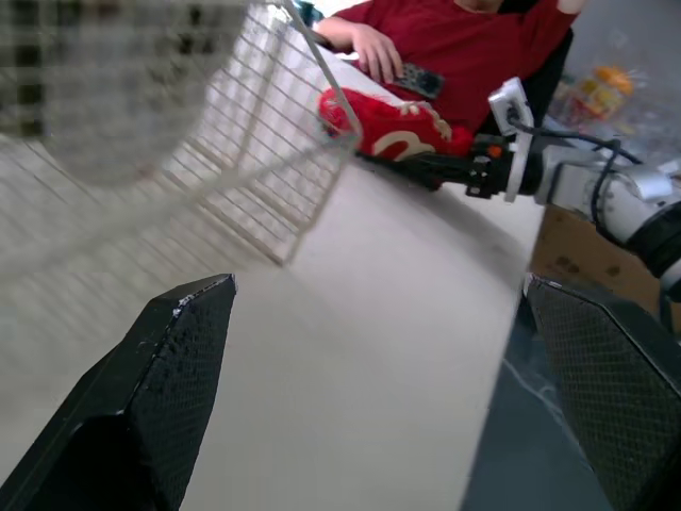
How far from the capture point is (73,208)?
0.251m

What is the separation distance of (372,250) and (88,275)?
0.214 meters

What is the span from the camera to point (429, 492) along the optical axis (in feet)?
0.737

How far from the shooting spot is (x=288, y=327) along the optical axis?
0.865ft

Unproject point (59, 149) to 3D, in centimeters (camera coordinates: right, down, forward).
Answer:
(-13.8, -5.1, 20.0)

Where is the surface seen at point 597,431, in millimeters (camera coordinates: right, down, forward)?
(46, 32, 76)

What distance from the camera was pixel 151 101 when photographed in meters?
0.201

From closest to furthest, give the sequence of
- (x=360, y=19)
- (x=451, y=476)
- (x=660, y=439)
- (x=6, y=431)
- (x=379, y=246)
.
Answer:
(x=660, y=439), (x=6, y=431), (x=451, y=476), (x=379, y=246), (x=360, y=19)

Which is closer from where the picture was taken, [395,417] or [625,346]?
[625,346]

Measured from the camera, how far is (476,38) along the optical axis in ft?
3.469

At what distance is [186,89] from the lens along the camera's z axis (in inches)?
8.30

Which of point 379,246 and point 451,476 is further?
point 379,246

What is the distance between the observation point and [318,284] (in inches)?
11.94

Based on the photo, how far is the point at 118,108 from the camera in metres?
0.195

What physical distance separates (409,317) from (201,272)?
0.509 feet

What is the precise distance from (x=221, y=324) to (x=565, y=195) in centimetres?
43.1

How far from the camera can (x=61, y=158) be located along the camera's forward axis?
203mm

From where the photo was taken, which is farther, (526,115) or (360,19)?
(360,19)

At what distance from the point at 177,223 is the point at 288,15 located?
0.487 ft

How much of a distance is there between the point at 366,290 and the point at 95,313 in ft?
0.596

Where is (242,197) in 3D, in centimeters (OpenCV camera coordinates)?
(-7.9, -4.4, 32.1)

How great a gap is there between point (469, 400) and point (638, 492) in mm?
234

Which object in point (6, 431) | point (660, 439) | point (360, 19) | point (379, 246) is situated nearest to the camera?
point (660, 439)
